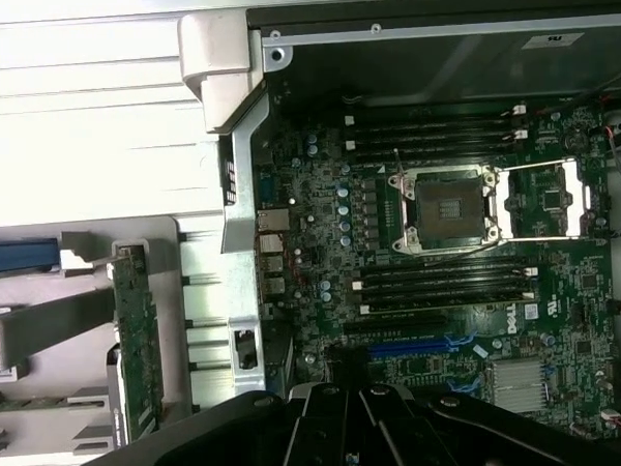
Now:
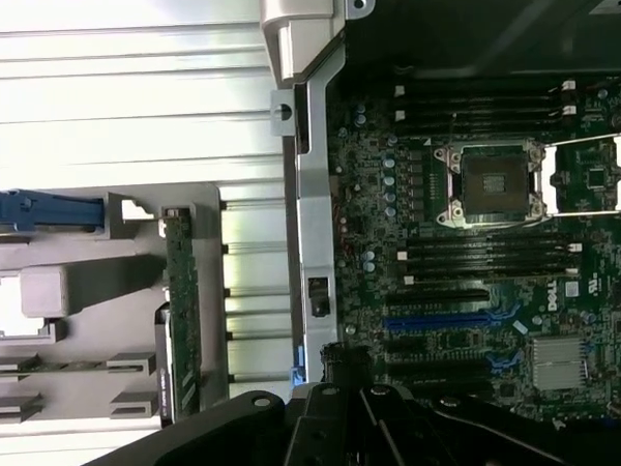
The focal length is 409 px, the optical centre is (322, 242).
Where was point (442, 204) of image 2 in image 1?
[397, 231]
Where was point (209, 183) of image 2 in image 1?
[167, 216]
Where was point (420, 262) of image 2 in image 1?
[378, 289]
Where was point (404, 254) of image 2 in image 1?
[358, 284]
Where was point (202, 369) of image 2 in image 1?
[164, 401]
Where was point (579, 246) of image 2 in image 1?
[534, 271]
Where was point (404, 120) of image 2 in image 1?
[355, 149]
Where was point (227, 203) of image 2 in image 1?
[186, 234]
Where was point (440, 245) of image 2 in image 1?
[397, 273]
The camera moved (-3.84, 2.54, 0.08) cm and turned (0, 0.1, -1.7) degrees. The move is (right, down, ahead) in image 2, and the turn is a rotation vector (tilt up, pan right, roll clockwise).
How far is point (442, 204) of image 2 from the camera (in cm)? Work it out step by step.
Match in image 1: (397, 231)
Lens distortion: small
Without the rotation = (397, 231) rotated by (0, -0.1, 1.7) degrees = (397, 233)
Shift in x = 397 - 442 = -45 px
Pixels from centre = 397 - 322 = 75 px
Depth = (focal length * move right - pixels from centre * move ahead) / shift = (409 * (-3.84) - 75 * 0.08) / (-45) = (-1570.56 - 6) / (-45) = -1576.56 / (-45) = 35.0 cm
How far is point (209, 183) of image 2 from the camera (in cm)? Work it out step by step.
Match in image 1: (167, 216)
Lens distortion: small
Without the rotation = (167, 216) rotated by (0, -0.1, 1.7) degrees = (167, 211)
Shift in x = 167 - 209 = -42 px
Pixels from centre = 167 - 322 = -155 px
Depth = (focal length * move right - pixels from centre * move ahead) / shift = (409 * (-3.84) - (-155) * 0.08) / (-42) = (-1570.56 - (-12.4)) / (-42) = -1558.16 / (-42) = 37.1 cm
